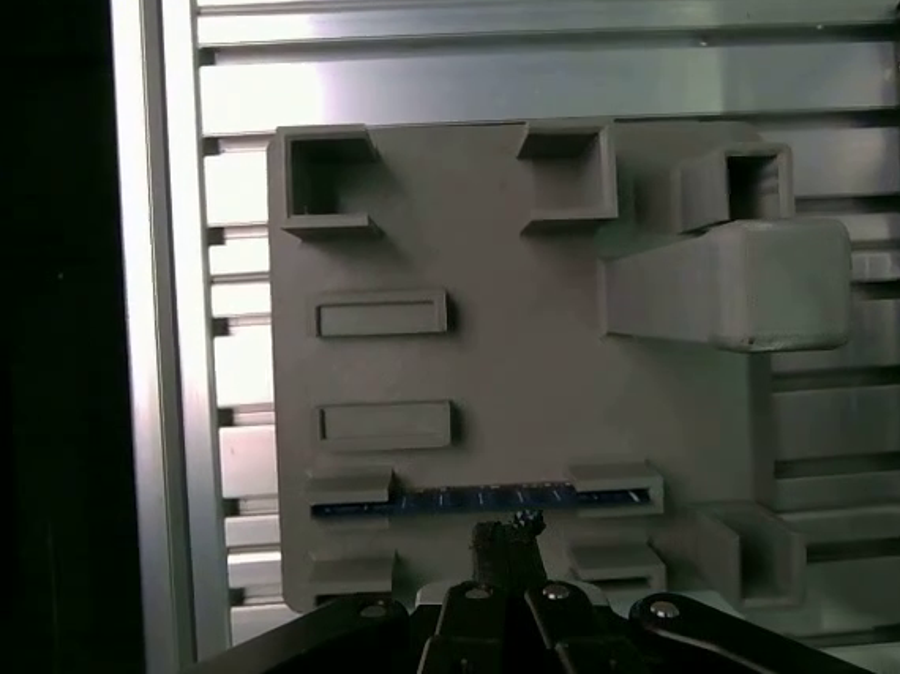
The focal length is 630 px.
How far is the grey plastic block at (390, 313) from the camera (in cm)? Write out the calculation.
True size ≈ 5.5 cm
Opposite edges: (311, 316), (445, 311)
Apparent size = sqrt((445 - 311)^2 + (316 - 311)^2) = 134 px
Depth = focal length * true size / apparent size = 630 * 5.5 / 134 = 25.9 cm
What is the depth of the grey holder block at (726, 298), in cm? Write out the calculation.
True size ≈ 2.8 cm
Opposite edges: (726, 224), (726, 349)
Apparent size = 349 - 224 = 125 px
Depth = focal length * true size / apparent size = 630 * 2.8 / 125 = 14.1 cm
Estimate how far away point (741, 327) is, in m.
0.135
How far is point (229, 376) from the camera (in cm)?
27.3
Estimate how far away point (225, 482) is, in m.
0.273
